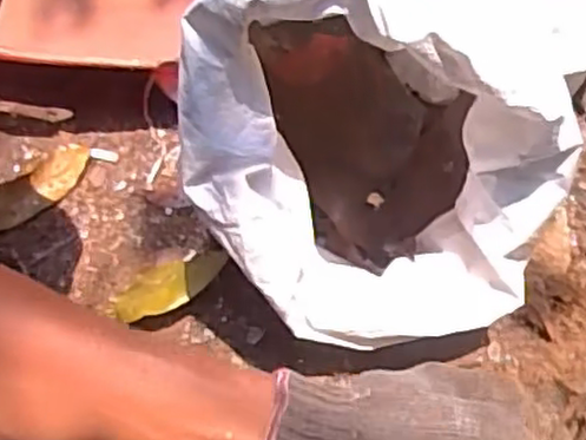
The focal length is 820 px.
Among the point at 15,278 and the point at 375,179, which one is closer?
the point at 15,278

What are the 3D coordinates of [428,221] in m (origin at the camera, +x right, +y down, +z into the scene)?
(0.109, 0.001, 0.654)

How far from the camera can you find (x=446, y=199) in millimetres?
661

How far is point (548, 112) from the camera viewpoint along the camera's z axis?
45.9 cm

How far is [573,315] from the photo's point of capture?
0.632 metres

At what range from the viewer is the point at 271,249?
20.70 inches

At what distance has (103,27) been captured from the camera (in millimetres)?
765

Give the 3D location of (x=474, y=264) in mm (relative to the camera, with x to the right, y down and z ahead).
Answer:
(133, 33, 593)

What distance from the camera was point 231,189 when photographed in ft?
1.657

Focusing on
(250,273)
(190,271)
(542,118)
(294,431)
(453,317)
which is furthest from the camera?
(190,271)

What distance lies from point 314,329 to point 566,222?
257 mm

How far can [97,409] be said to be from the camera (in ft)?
1.274

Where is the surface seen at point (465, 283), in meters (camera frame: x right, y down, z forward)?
(0.124, 0.046, 0.588)

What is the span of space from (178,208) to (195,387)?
0.341m

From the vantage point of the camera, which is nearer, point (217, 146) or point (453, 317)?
point (217, 146)

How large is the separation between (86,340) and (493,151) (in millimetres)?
282

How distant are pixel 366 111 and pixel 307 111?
0.046 metres

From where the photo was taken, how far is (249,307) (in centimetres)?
69.8

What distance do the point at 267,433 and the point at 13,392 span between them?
0.117 m

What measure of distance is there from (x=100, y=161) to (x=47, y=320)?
1.193 ft

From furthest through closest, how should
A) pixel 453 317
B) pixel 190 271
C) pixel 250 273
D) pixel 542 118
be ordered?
pixel 190 271 → pixel 453 317 → pixel 250 273 → pixel 542 118

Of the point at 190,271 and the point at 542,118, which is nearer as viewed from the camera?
the point at 542,118

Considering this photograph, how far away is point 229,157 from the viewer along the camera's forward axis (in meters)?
0.498
